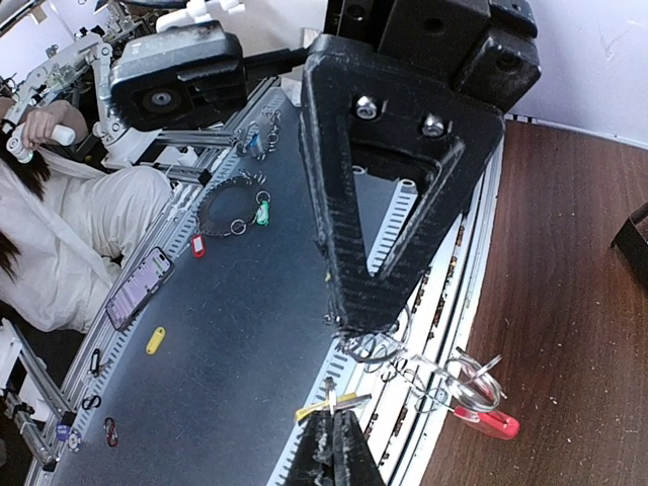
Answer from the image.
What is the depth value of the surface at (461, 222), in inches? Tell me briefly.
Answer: The surface at (461, 222) has a depth from the camera of 18.4 in.
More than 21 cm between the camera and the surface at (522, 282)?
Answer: Yes
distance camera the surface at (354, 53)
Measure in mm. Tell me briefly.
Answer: The surface at (354, 53) has a depth from the camera of 92 mm.
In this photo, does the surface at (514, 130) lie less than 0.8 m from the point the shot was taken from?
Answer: Yes
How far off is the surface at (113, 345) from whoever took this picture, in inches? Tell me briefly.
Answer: The distance from the camera to the surface at (113, 345) is 19.9 in.
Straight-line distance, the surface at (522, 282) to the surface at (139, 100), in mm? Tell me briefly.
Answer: The distance from the surface at (522, 282) to the surface at (139, 100) is 443 mm.
